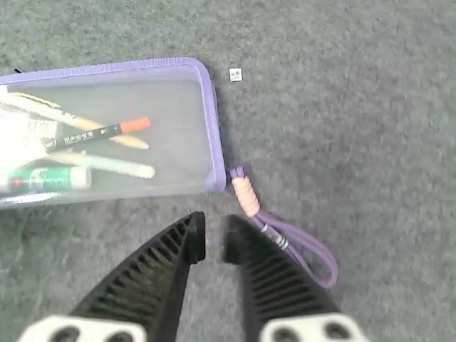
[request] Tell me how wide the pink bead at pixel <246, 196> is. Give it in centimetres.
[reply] 1.6 cm.
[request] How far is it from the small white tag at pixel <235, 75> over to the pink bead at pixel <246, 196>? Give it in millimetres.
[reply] 127 mm.
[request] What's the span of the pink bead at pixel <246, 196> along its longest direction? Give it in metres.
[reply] 0.038 m.
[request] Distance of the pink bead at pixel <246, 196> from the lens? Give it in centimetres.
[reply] 29.4 cm.
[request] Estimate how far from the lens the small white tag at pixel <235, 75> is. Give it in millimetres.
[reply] 330 mm.
